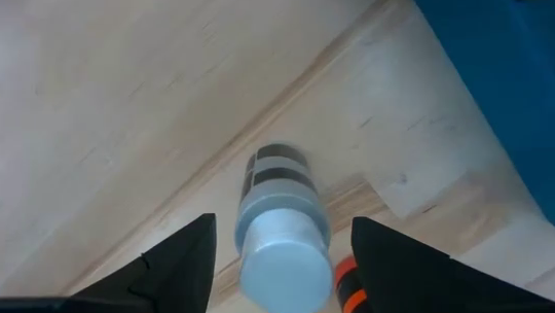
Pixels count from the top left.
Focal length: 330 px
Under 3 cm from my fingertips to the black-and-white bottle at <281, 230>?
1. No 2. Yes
2
